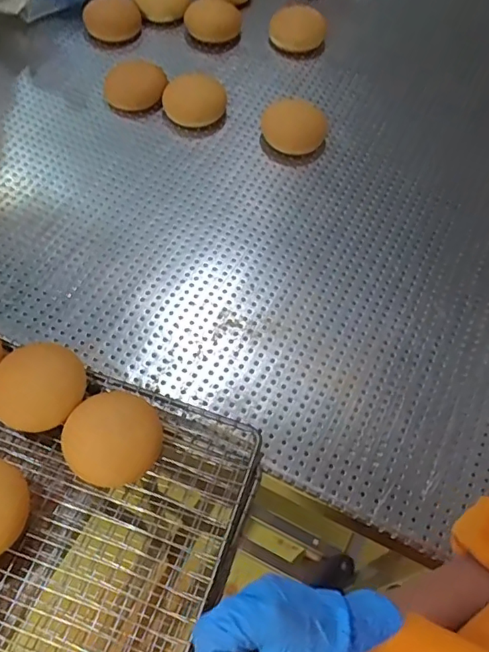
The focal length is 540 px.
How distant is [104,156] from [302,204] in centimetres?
31.7

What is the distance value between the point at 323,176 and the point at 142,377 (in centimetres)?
44.7

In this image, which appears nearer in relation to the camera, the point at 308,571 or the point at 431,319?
the point at 431,319

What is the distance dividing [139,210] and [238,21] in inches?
19.26

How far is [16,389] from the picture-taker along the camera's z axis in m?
0.547

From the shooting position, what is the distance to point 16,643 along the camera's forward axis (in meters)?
0.449

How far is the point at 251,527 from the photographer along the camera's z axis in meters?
1.203

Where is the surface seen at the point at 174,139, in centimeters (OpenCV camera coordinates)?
(-11.4, -29.7, 89.1)

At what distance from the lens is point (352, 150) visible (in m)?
0.909

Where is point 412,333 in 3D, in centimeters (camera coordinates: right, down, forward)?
(21.1, 1.1, 68.7)

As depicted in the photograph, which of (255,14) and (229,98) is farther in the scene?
(255,14)

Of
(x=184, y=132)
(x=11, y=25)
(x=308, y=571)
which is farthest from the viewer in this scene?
(x=308, y=571)

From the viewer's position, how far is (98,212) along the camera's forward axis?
2.591ft

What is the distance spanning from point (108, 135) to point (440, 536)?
2.460 feet

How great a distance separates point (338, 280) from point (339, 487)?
0.290 m

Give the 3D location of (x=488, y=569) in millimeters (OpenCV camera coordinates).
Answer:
(160, 160, 345)

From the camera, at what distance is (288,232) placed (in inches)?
31.06

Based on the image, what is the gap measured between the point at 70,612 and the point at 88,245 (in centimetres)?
46.9

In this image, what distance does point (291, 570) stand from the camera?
1165mm

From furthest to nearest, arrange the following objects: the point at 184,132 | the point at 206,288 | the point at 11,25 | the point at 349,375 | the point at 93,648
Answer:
the point at 11,25, the point at 184,132, the point at 206,288, the point at 349,375, the point at 93,648

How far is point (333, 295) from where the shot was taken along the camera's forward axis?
0.721 m

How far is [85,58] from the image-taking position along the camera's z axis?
980 mm

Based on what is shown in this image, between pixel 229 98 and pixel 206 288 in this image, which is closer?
pixel 206 288
